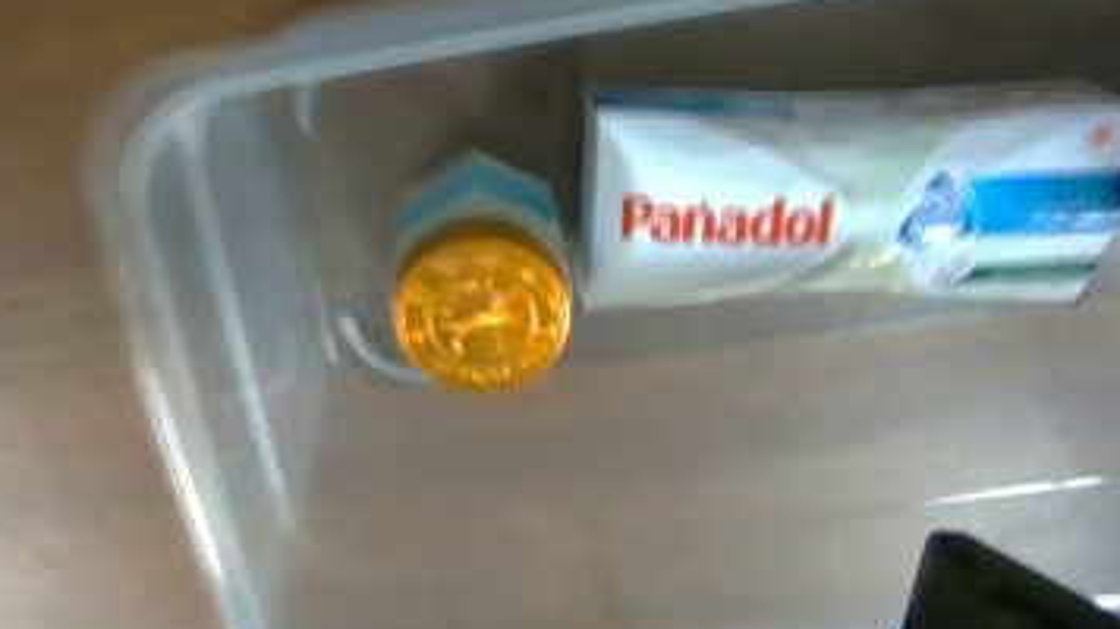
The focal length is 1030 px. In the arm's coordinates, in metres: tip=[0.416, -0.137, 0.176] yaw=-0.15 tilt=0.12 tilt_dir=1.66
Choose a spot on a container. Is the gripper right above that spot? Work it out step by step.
Container: pixel (677, 507)
Where the gripper would land: (444, 128)
Gap right in the picture ~ 0.072 m
Gap up in the picture ~ -0.118 m
Picture right, in the arm's axes = (cos(yaw), sin(yaw)) = (cos(-0.15), sin(-0.15)) = (0.989, -0.149)
Picture up, in the arm's axes = (-sin(yaw), cos(yaw)) = (0.149, 0.989)
Move = gap right * picture right + gap up * picture up = 0.072 * (0.989, -0.149) + (-0.118) * (0.149, 0.989) = (0.054, -0.127) m
Target = tip + move = (0.416, -0.137) + (0.054, -0.127) = (0.470, -0.264) m
Length of the move = sqrt(0.054**2 + (-0.127)**2) = 0.138 m
Lined up (within 0.02 m)? 0.138 >= 0.02, so no
